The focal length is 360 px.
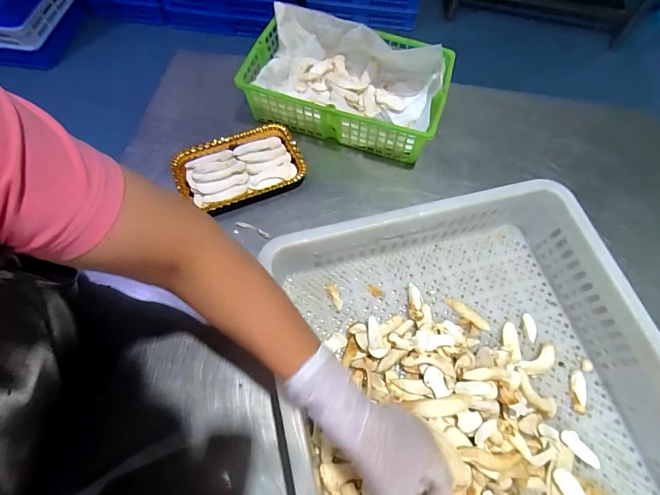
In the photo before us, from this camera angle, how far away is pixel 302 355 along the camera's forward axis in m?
0.314

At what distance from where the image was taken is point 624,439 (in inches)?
16.64

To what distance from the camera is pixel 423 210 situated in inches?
17.30

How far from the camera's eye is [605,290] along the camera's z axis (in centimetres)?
41.9

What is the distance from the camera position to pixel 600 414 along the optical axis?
1.422ft

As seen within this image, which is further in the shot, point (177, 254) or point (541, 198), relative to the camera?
point (541, 198)

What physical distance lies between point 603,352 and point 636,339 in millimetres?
60

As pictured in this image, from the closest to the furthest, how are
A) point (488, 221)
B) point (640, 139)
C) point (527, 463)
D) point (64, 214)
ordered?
point (64, 214), point (527, 463), point (488, 221), point (640, 139)

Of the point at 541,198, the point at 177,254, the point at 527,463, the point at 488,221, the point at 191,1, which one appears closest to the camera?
the point at 177,254

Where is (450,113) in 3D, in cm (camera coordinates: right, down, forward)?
(23.0, -25.4, 66.3)

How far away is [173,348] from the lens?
0.467 meters

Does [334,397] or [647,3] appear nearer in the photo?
[334,397]

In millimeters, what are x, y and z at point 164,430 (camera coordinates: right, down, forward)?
(-196, 218, 443)

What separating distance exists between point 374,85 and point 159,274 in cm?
51.4

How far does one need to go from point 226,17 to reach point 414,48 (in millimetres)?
1456

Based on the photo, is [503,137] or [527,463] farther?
[503,137]

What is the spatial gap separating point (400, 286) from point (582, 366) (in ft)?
0.834

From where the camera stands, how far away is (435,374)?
43.2 cm

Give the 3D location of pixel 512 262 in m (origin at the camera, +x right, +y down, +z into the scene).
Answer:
(0.270, 0.022, 0.518)

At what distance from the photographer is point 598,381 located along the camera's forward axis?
45.0cm

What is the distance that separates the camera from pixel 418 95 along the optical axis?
2.073 feet

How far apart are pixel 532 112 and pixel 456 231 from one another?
1.079ft
